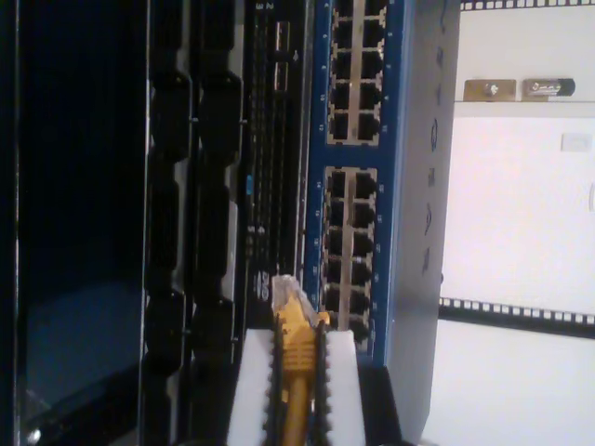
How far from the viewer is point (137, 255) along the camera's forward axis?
12.37 inches

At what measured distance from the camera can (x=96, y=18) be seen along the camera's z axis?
0.316 meters

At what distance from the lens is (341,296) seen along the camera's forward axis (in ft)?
0.931

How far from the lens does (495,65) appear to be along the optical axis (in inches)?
96.70

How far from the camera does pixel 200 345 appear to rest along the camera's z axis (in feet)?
0.980

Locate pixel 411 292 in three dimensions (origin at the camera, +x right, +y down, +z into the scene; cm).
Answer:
(6.4, 4.2, 33.7)

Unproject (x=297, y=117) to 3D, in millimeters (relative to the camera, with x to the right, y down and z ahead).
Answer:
(-4, -50, 274)

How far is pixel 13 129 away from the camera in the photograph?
34.4cm

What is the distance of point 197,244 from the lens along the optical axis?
0.290m

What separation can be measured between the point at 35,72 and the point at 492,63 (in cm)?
239.7

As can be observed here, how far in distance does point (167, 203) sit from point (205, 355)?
0.269 feet

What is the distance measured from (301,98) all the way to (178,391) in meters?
0.165

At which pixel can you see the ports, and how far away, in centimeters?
[350,245], 28.0 centimeters

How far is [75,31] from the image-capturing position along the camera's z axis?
324 mm

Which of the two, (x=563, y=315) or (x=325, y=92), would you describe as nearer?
(x=325, y=92)

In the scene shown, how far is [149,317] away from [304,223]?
0.100 metres

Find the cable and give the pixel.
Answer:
[296, 348]

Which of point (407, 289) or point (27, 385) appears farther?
point (27, 385)
